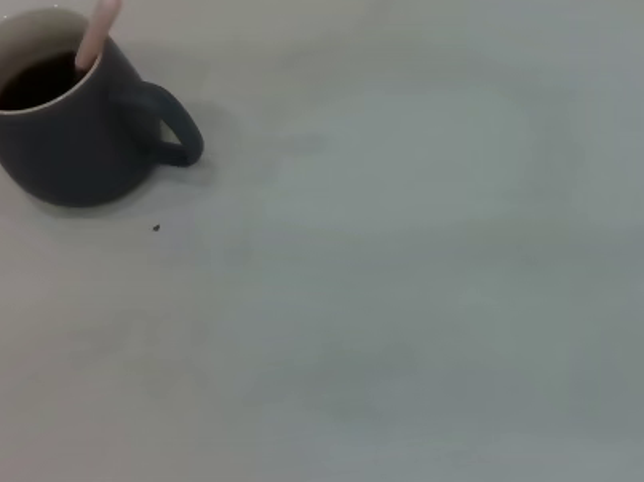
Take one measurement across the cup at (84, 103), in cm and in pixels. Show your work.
Real span ≈ 9.6 cm
Endpoints: (12, 176), (127, 60)
Span in pixels = √((127 - 12)² + (176 - 60)²) = 163 px
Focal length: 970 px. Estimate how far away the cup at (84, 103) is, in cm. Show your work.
Depth = focal length · real span / span in pixels = 970 · 9.6 / 163 = 57.1 cm
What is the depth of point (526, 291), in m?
0.551
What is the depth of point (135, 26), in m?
0.667
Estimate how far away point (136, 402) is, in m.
0.526
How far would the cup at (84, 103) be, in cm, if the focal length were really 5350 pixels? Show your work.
Depth = focal length · real span / span in pixels = 5350 · 9.6 / 163 = 315.1 cm
